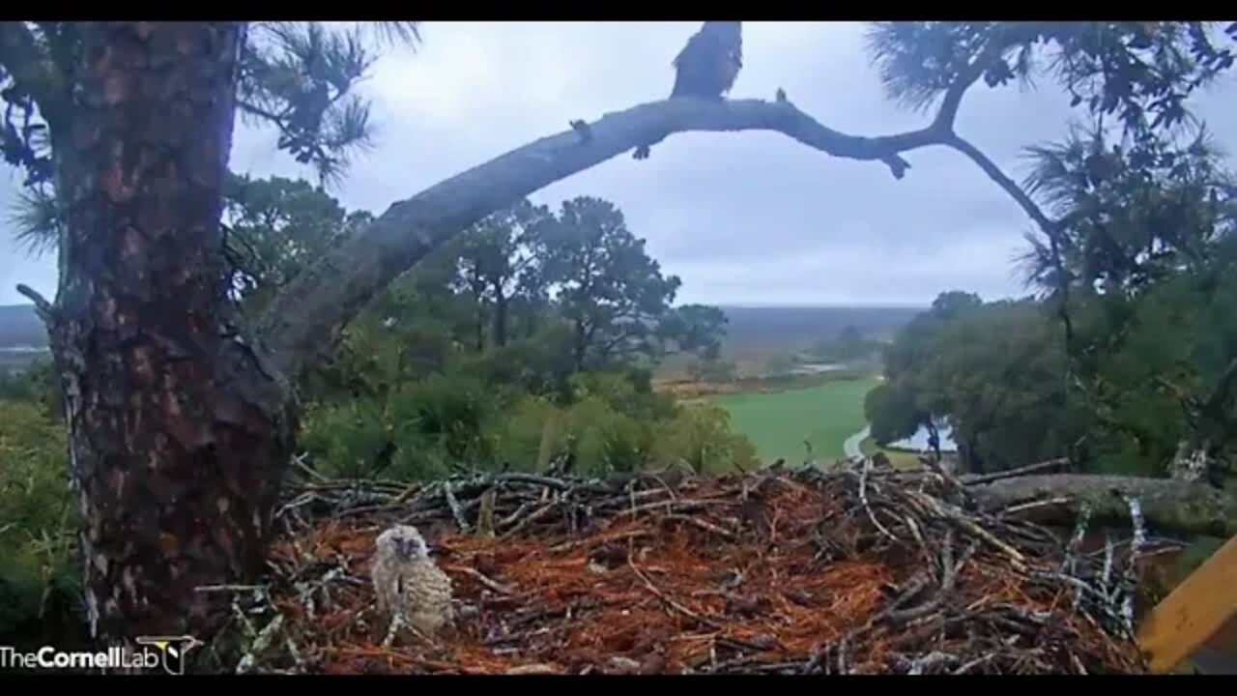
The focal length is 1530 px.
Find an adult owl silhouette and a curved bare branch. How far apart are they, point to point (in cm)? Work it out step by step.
Adult owl silhouette: pixel (706, 66), depth: about 370.4 cm
Curved bare branch: pixel (516, 180), depth: about 354.5 cm
Difference in the image plane: about 53.8 cm
Depth difference = 370.4 - 354.5 = 15.9 cm
Total distance = sqrt(difference in the image plane^2 + depth difference^2) = sqrt(53.8^2 + 15.9^2) = 56.1 cm
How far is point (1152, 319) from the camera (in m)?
3.691
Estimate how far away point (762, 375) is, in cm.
356.3
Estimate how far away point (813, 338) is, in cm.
348.9
